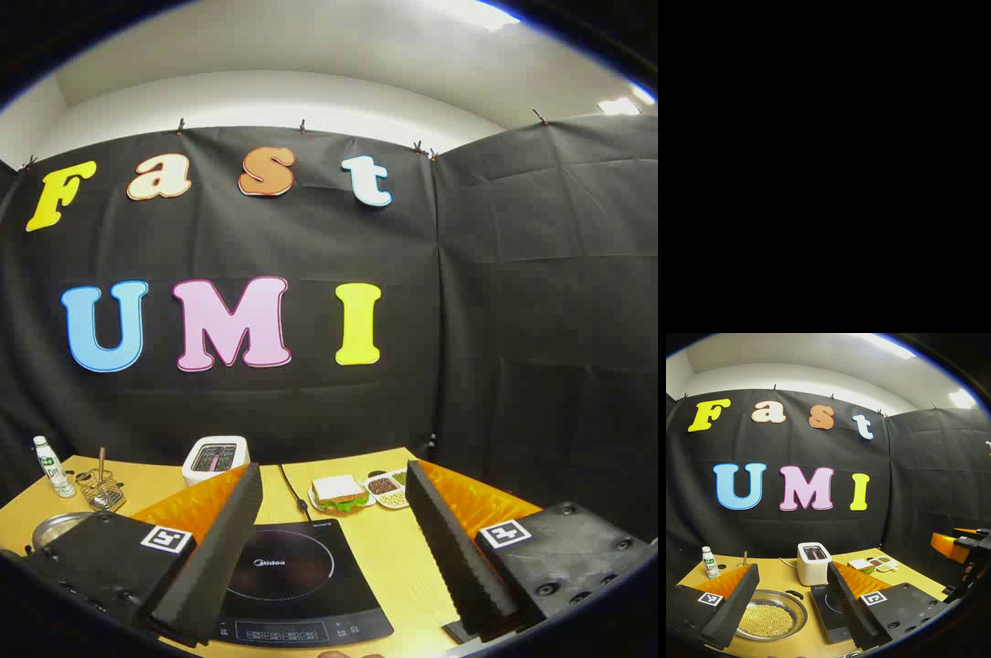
[request] For my depth test, please say which of the tabletop @ x=784, y=576 and point x=786, y=552 is the farther object.
[reply] point x=786, y=552
[request] From where this photo was taken, how far away is the white toaster @ x=812, y=563, in m? A rough figure will do. Just the number.
[reply] 0.51
[request] Find out if the bottle @ x=710, y=562 is farther than 0.2 meters from the camera
[reply] Yes
[request] Point x=862, y=502 — depth, in m? A rough figure will do. Just the number.
[reply] 1.07
[request] Does the gap between the lens and point x=773, y=529 exceed 1.7 meters?
[reply] No
